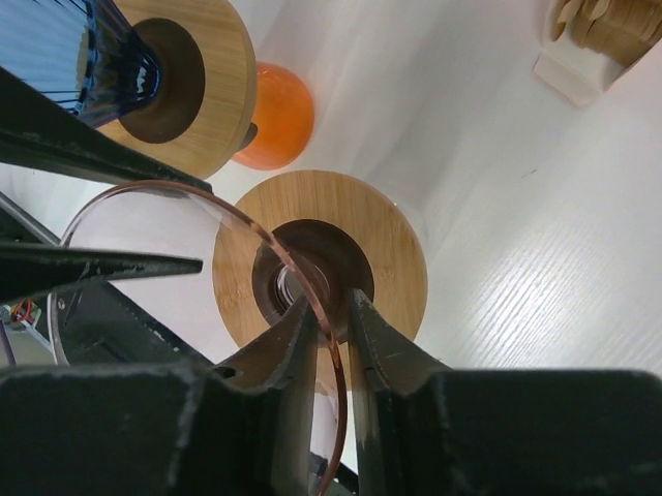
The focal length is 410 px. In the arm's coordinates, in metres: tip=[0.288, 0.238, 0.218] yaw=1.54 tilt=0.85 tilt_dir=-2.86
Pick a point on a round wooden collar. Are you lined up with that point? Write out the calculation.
Round wooden collar: at (388, 243)
Where the gripper would land if lowered straight down: (370, 274)
Error right in the image ~ 0.009 m
Error up in the image ~ 0.015 m
Image right, in the arm's axes = (cos(yaw), sin(yaw)) = (cos(1.54), sin(1.54)) = (0.031, 1.000)
Image up, in the arm's axes = (-sin(yaw), cos(yaw)) = (-1.000, 0.031)
Move = error right * image right + error up * image up = 0.009 * (0.031, 1.000) + 0.015 * (-1.000, 0.031) = (-0.015, 0.009) m
Target = tip + move = (0.288, 0.238) + (-0.015, 0.009) = (0.273, 0.247) m
Length of the move = sqrt((-0.015)**2 + 0.009**2) = 0.017 m
Lined up (within 0.02 m)? 0.017 < 0.02, so yes
